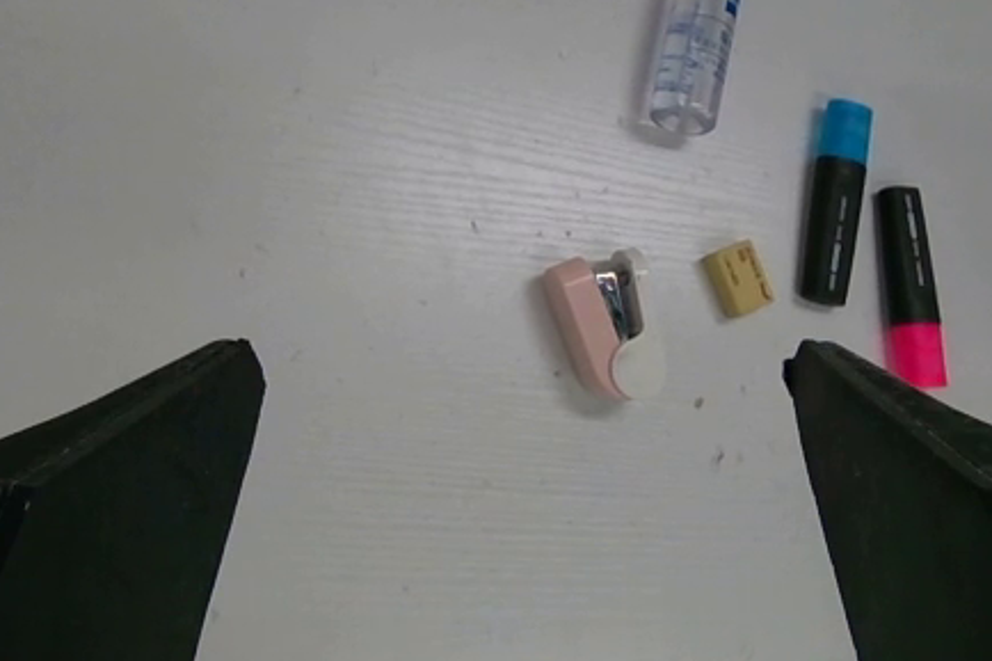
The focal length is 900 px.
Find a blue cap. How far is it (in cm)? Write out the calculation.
Position in the image: (844, 122)
Endpoints: (841, 156), (852, 102)
Span in the image = sqrt((852 - 841)**2 + (156 - 102)**2) = 55 px
Physical span ~ 2.9 cm
Depth = focal length * physical span / span in the image = 900 * 2.9 / 55 = 47.5 cm
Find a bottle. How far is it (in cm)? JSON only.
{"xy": [693, 49], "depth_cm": 41.2}
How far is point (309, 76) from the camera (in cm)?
37.3
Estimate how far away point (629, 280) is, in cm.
38.6
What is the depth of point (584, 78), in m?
0.42
